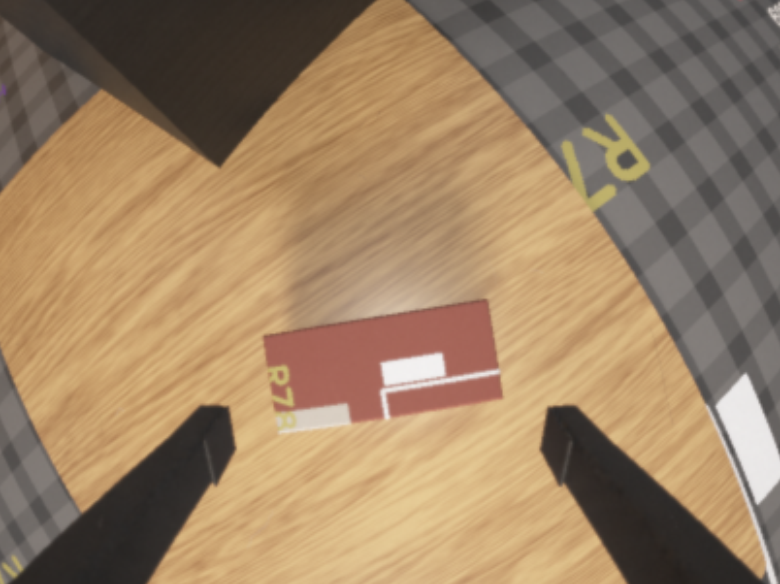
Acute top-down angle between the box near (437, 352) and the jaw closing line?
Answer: Roughly 9°.
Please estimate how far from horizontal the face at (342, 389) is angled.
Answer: Roughly 0°.
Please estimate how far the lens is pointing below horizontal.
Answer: Roughly 83°.
